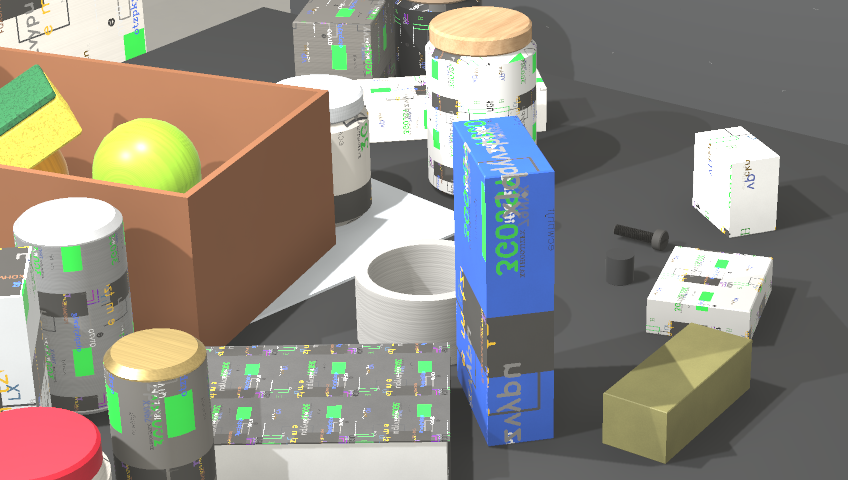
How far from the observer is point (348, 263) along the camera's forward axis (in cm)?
138.4

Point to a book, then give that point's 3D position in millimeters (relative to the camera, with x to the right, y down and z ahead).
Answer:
[331, 411], at (-54, 101, 1132)

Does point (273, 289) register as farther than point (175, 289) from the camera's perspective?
Yes

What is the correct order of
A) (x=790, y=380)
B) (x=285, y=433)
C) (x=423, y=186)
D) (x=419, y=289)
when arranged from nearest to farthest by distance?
(x=285, y=433) < (x=790, y=380) < (x=419, y=289) < (x=423, y=186)

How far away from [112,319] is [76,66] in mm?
322

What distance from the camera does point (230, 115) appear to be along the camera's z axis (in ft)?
4.593

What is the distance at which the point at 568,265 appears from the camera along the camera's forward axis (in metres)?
1.377

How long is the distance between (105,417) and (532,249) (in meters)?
0.295

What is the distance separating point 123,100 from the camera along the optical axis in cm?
143.3

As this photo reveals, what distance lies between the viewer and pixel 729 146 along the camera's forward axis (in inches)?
55.64

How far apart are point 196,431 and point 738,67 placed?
815mm

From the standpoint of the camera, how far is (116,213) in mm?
1176

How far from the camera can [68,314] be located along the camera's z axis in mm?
1164

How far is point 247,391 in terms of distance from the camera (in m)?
1.156

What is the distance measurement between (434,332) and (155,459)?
0.288m

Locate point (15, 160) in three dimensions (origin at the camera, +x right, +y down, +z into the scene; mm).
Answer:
(-282, -55, 1331)

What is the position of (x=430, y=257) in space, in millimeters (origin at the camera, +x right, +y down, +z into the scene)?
(4, 12, 1306)

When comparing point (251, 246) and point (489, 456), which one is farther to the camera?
point (251, 246)
